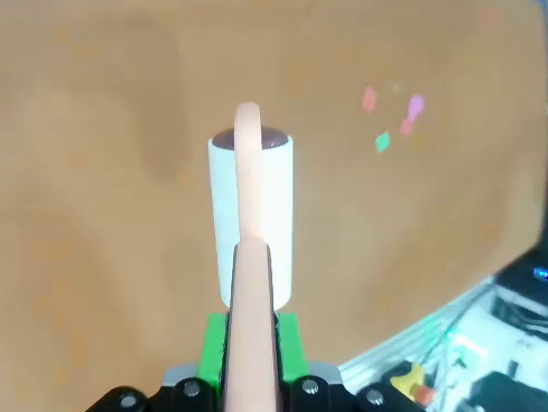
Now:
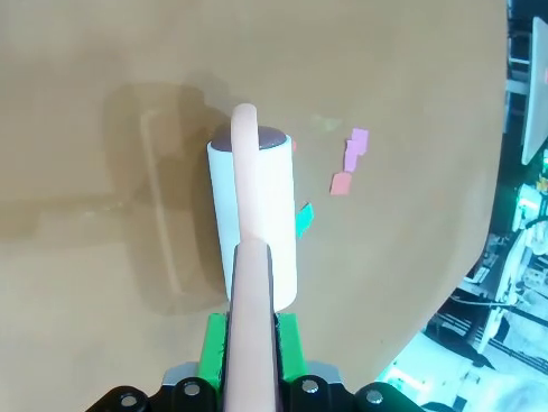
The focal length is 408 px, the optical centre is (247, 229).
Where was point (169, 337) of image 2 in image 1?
[304, 185]
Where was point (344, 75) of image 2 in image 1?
[403, 64]
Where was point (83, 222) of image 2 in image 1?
[273, 106]
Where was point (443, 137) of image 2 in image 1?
[482, 121]
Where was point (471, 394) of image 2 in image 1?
[522, 358]
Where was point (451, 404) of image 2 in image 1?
[505, 368]
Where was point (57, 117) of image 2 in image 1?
[268, 57]
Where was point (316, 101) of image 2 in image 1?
[387, 76]
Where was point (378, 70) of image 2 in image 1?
[426, 64]
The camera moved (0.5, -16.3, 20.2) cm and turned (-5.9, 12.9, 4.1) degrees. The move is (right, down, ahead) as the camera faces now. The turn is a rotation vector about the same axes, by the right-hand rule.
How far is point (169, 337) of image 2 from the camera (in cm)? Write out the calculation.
In image 1: (304, 185)
Lens distortion: small
Corrected for the turn = (304, 185) rotated by (5.9, -12.9, -4.1) degrees = (207, 141)
Disparity in y = 141 − 337 = -196 px
Pixels from centre = 141 − 229 = -88 px
Depth = (focal length × move down − pixels from centre × move ahead) / disparity = (408 × (-16.3) − (-88) × 20.2) / (-196) = (-6650.4 − (-1777.6)) / (-196) = -4872.8 / (-196) = 24.9 cm
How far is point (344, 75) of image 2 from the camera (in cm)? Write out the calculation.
In image 1: (403, 64)
Lens distortion: too large to triangulate
Depth by eye ≈ 29.0 cm
